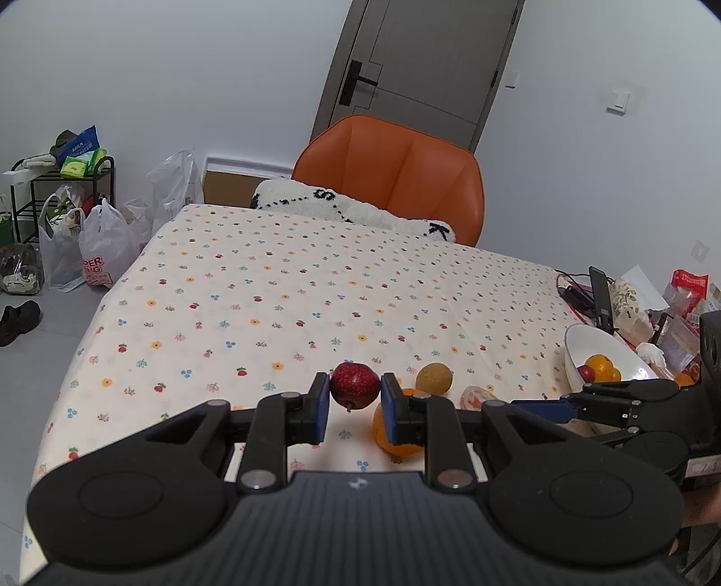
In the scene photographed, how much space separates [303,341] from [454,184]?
668 millimetres

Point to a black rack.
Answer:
(54, 175)

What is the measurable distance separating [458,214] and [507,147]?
3.374ft

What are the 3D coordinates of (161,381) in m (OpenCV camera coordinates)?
(-0.125, 0.051, 0.184)

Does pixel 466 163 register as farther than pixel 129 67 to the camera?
No

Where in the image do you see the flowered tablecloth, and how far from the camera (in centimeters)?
[280, 293], 30.2 centimeters

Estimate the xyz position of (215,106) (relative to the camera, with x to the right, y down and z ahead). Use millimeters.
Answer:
(-679, -930, 1300)

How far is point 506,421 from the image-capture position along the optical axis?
0.276 feet

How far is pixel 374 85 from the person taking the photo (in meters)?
1.400

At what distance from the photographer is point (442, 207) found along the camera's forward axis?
0.787m

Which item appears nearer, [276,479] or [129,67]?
[276,479]

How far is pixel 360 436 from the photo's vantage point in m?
0.199

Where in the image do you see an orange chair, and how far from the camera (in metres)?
[397,180], 0.834 metres

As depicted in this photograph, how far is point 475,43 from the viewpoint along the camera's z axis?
1324 mm

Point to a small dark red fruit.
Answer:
(355, 386)

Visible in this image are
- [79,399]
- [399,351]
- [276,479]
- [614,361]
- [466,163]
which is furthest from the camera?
[466,163]

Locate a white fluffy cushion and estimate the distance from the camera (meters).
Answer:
(356, 208), 0.754 meters

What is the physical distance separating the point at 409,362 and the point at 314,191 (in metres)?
0.577

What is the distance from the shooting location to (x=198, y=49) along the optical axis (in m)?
1.101

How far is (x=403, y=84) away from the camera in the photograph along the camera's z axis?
142.6cm

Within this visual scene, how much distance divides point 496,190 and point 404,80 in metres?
0.729

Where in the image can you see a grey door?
[428,63]

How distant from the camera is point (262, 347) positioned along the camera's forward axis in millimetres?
239
